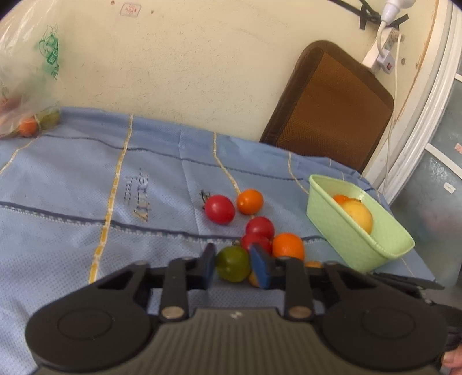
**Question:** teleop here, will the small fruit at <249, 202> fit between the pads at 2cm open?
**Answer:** No

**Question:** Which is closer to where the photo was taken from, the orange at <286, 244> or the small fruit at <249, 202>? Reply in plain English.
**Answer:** It looks like the orange is nearer.

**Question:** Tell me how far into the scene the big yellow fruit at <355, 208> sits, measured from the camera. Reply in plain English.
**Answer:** Looks like 25.1cm.

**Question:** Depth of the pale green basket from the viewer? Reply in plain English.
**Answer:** It's roughly 21.6cm from the lens.

